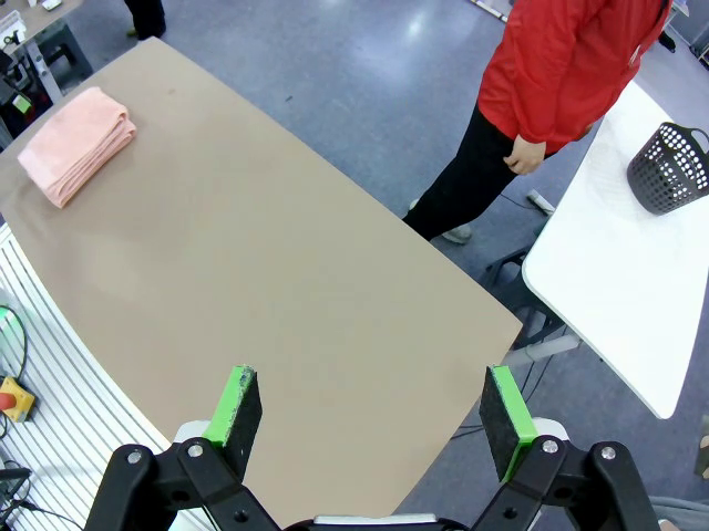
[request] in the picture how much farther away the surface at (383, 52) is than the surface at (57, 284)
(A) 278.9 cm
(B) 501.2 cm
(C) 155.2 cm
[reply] C
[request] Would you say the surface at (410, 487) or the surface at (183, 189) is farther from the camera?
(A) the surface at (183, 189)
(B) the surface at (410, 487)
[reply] A
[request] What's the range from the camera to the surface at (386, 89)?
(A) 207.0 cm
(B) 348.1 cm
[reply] A
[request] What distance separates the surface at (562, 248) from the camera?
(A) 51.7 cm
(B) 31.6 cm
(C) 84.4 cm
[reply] C
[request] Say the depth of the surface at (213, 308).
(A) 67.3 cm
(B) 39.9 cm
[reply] A
